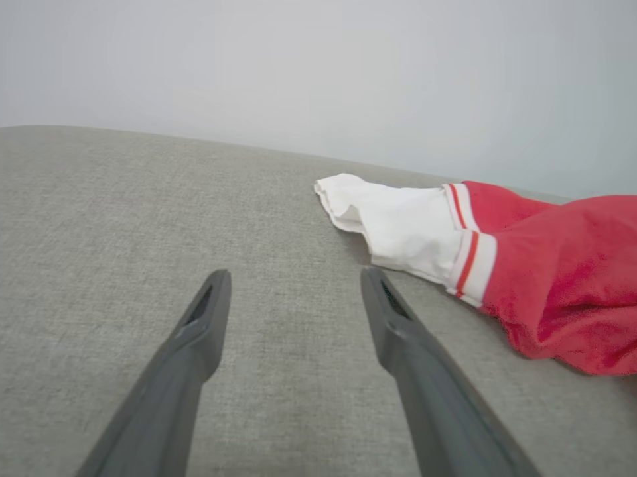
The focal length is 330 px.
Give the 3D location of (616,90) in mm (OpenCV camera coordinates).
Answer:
(433, -216, 472)

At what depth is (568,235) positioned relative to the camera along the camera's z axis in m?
0.18

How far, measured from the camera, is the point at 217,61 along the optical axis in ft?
1.24

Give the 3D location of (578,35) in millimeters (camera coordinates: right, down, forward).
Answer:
(339, -265, 419)

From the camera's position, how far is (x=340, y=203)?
23.7 centimetres

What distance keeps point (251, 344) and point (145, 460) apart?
0.10 meters

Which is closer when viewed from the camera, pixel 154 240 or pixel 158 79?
pixel 154 240

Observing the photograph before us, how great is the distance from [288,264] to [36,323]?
0.415 ft

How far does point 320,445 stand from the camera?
128mm

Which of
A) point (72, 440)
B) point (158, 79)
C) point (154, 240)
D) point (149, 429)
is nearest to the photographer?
point (149, 429)

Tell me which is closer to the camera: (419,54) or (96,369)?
(96,369)

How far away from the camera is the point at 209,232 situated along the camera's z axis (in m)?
0.20

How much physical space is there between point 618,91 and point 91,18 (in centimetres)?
71.0

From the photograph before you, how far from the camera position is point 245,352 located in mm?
148

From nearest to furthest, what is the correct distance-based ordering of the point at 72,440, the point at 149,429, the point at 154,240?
the point at 149,429
the point at 72,440
the point at 154,240

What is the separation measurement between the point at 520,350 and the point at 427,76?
36.7 centimetres

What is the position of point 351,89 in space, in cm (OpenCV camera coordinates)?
(4.2, -19.2, 41.6)

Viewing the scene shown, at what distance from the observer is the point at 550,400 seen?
0.522 ft

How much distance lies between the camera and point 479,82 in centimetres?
43.5

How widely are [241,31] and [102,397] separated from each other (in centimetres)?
38.5

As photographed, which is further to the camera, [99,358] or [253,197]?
[253,197]

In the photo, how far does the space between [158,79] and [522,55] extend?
466mm

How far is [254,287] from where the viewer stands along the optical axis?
17.7cm
